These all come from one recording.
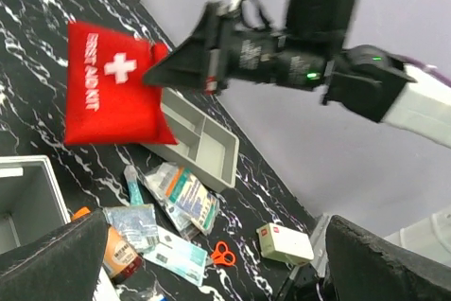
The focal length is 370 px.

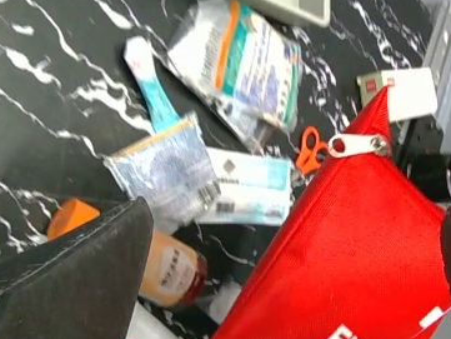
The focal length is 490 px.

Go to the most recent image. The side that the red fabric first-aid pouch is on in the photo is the right.
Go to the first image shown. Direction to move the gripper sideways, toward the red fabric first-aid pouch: left.
